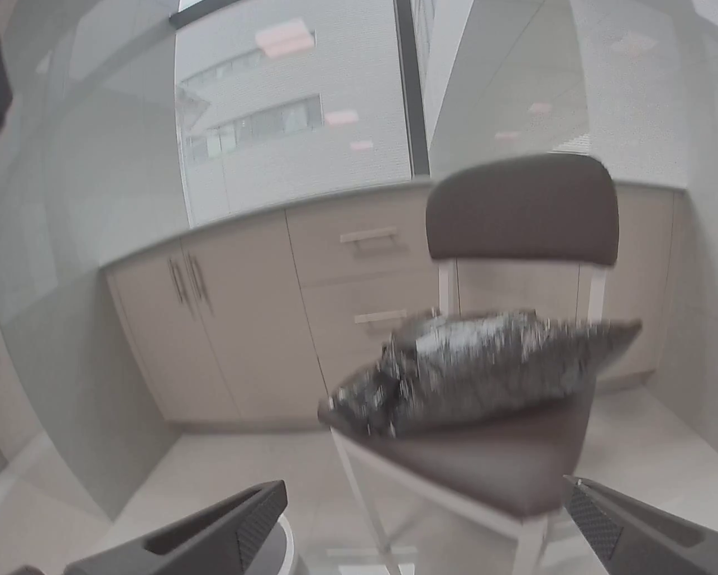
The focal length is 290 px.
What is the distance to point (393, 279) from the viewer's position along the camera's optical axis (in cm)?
80.3

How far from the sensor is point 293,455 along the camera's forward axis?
36.54 inches

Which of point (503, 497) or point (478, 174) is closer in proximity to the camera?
point (503, 497)

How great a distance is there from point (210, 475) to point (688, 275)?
1834mm

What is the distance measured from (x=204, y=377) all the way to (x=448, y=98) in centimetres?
138.5

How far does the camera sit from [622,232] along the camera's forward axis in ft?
2.11

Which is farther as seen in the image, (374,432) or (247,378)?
(247,378)

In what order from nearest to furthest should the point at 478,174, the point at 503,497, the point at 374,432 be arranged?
the point at 503,497 → the point at 374,432 → the point at 478,174

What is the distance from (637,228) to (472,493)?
927 millimetres

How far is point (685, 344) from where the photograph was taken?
22.69 inches

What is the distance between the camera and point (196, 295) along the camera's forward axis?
3.015 ft

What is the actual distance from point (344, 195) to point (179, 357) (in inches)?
32.26

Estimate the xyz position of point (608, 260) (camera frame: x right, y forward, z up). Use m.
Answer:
(0.402, 0.367, 0.062)

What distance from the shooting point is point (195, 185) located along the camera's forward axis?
1.38 metres

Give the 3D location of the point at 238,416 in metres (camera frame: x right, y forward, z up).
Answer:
(-0.478, 1.017, -0.464)

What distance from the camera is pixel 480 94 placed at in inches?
38.96

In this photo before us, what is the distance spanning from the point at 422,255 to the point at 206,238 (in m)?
0.65

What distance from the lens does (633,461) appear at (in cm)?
50.2

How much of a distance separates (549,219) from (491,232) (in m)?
0.12

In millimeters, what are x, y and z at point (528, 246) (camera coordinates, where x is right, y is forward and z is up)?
(304, 472, 85)

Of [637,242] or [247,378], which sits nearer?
[637,242]

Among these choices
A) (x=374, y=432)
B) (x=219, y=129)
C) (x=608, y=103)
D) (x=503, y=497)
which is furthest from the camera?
(x=219, y=129)

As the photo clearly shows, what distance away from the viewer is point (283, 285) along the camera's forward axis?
2.828ft
